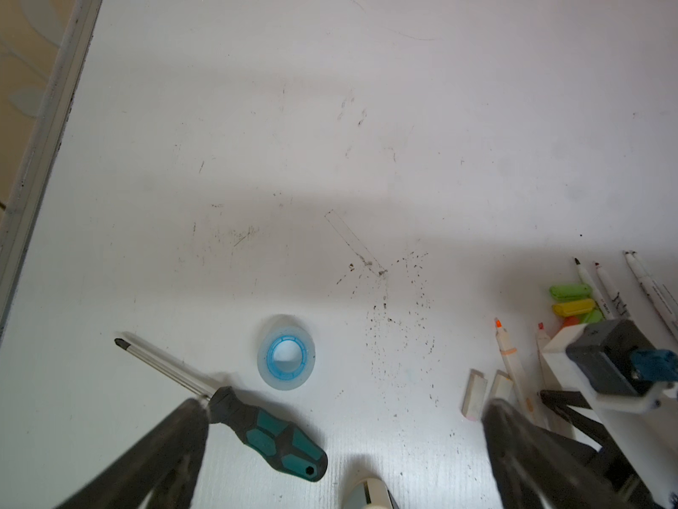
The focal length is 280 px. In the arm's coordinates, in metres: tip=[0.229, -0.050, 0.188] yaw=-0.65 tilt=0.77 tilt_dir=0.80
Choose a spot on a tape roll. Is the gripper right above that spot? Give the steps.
Tape roll: pixel (286, 359)
Going straight down, the gripper lands at: (322, 371)
Gap right in the picture: about -0.034 m
Gap up in the picture: about 0.010 m
Picture right, in the arm's axes = (cos(yaw), sin(yaw)) = (cos(-0.65), sin(-0.65)) = (0.796, -0.605)
Picture up, in the arm's axes = (-sin(yaw), cos(yaw)) = (0.605, 0.796)
Move = gap right * picture right + gap up * picture up = -0.034 * (0.796, -0.605) + 0.010 * (0.605, 0.796) = (-0.021, 0.029) m
Target = tip + move = (0.229, -0.050) + (-0.021, 0.029) = (0.208, -0.021) m
Length of the move = sqrt((-0.021)^2 + 0.029^2) = 0.036 m
Lined up (within 0.02 m)? 0.036 >= 0.02, so no
